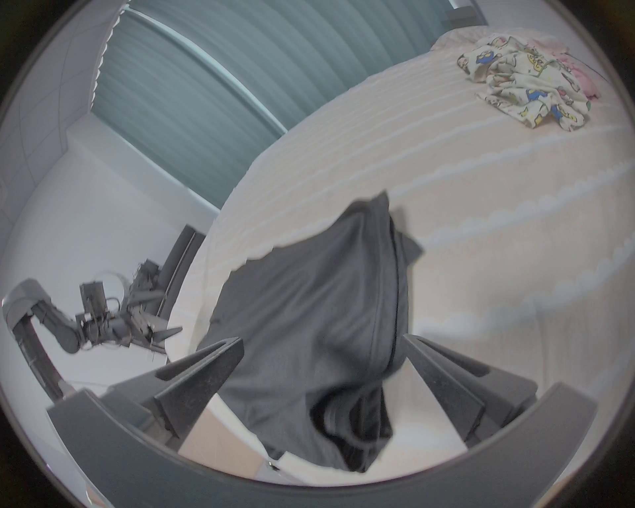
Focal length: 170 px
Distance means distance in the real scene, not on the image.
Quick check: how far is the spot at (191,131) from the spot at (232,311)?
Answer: 206.8 cm
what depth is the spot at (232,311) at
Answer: 25.7 cm
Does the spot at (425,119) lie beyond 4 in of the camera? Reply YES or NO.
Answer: YES
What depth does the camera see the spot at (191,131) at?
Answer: 127.9 cm
